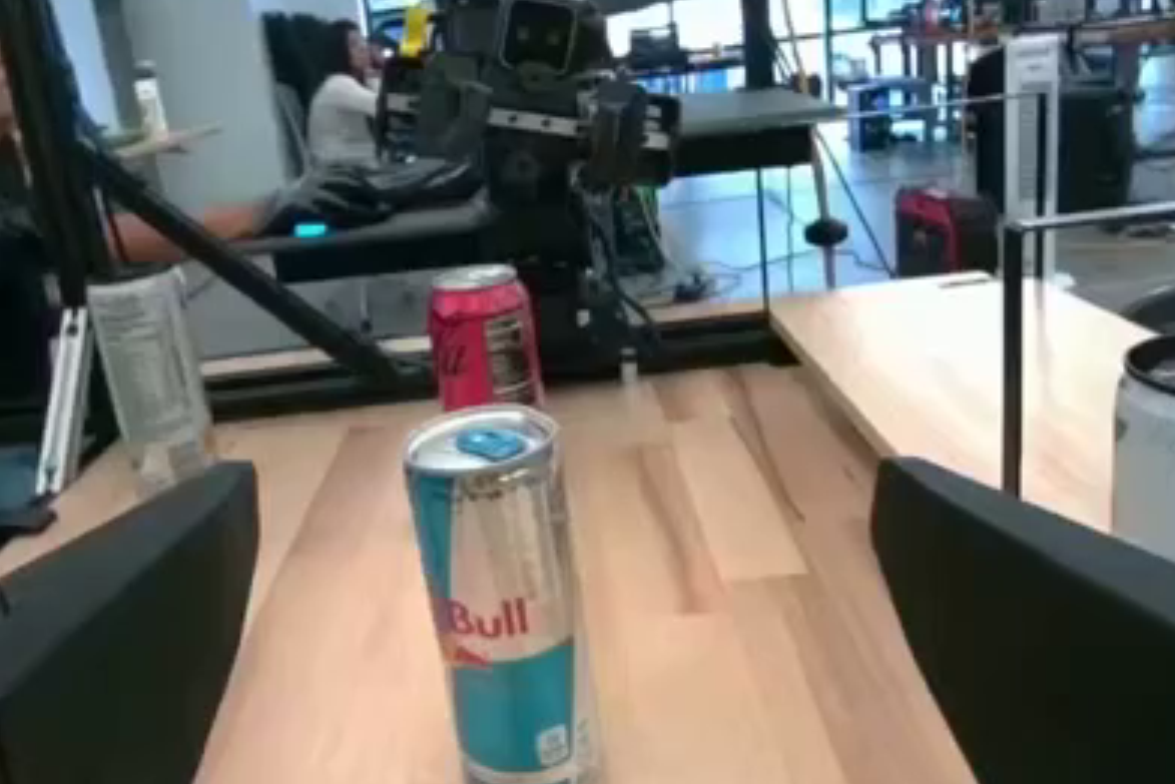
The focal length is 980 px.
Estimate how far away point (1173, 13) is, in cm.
406.1
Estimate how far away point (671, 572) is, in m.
0.484
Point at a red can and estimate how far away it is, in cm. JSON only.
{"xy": [476, 322], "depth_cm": 59.5}
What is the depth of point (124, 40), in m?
4.930
